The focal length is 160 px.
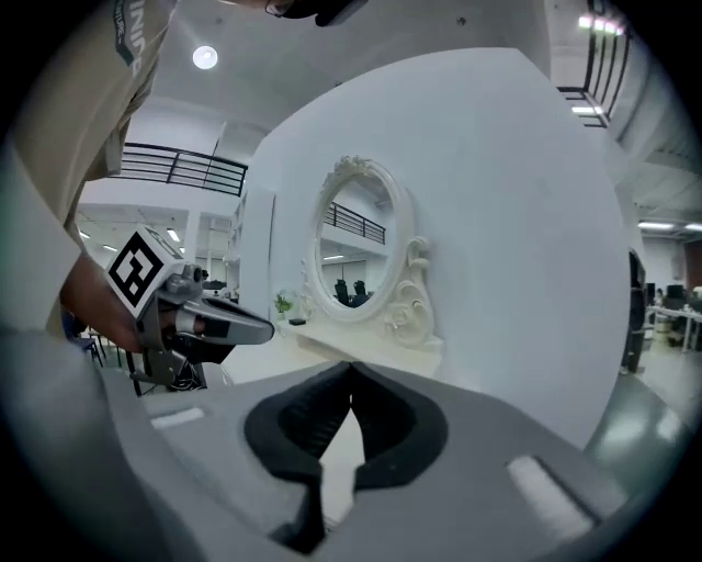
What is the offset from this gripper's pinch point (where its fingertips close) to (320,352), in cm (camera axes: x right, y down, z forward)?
(-12.0, 24.7, 53.1)

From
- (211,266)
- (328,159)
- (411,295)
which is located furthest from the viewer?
(211,266)

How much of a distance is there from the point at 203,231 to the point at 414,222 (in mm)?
4908

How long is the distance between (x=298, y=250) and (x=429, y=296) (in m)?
0.822

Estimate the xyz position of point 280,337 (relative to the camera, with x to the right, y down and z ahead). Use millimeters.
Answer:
(-387, 313, 827)

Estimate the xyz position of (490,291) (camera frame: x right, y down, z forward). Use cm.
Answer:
(37.2, 3.2, 36.6)

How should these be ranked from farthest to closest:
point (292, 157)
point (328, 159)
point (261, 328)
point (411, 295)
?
point (292, 157), point (328, 159), point (411, 295), point (261, 328)

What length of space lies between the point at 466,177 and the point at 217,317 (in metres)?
0.650

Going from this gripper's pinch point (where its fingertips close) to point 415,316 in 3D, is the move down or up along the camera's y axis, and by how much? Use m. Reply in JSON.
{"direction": "down", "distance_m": 0.058}

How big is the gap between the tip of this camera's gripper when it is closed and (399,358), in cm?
37.4

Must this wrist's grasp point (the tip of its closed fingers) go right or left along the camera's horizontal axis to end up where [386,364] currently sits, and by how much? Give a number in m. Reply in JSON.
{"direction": "right", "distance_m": 0.094}

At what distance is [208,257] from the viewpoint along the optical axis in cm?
336.0

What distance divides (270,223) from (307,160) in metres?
0.649

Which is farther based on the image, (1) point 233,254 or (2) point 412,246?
(1) point 233,254

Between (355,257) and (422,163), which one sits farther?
(355,257)

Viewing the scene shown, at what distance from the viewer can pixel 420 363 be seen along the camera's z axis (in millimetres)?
378

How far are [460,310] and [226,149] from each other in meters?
5.001

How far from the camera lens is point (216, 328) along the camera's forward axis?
0.134 m

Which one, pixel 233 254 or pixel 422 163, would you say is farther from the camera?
pixel 233 254

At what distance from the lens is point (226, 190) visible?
2.865m

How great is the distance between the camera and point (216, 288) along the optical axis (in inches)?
70.45

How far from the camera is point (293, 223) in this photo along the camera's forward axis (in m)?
1.101

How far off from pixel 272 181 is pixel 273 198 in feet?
1.020

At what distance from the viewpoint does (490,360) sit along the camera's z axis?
0.345 m

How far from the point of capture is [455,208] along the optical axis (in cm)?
42.8

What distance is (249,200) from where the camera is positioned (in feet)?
4.038

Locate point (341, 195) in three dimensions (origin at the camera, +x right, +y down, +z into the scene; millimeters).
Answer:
(-50, -413, 764)
